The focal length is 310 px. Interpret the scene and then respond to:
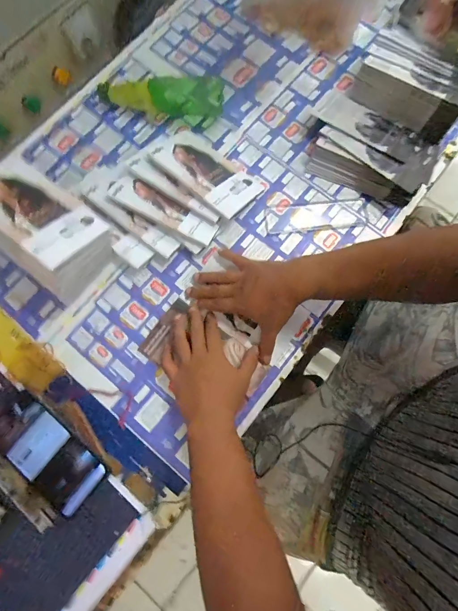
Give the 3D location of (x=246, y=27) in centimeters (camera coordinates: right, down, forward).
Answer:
(3.3, -53.8, 60.6)

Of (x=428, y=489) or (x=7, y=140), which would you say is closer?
(x=428, y=489)

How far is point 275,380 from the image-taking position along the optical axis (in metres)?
0.46

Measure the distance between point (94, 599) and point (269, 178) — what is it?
0.65m

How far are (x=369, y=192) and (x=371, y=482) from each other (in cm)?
43.2

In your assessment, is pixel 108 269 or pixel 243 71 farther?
pixel 243 71

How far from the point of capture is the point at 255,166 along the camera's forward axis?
53.8 centimetres

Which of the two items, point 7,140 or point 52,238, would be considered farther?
point 7,140

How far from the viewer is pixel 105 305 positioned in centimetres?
48.4

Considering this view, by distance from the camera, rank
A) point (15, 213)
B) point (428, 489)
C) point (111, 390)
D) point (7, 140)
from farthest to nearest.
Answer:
1. point (7, 140)
2. point (111, 390)
3. point (15, 213)
4. point (428, 489)

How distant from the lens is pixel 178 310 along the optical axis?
0.48 m

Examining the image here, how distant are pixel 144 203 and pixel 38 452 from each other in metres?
0.37

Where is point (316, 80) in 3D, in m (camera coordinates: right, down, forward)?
(0.164, -0.418, 0.583)

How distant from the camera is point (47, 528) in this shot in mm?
418

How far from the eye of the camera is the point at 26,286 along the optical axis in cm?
48.8

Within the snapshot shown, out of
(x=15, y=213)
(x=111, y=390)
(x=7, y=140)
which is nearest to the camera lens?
(x=15, y=213)

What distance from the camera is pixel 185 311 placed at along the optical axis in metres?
0.48

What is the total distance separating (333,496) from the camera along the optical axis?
1.310 ft

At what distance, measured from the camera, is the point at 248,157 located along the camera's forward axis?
0.55 meters

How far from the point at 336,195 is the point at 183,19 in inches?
18.58

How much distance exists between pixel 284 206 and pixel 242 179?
0.08m

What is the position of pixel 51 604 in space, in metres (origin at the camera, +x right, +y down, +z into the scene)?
(-0.226, 0.382, 0.400)

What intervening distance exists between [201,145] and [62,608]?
2.283 feet
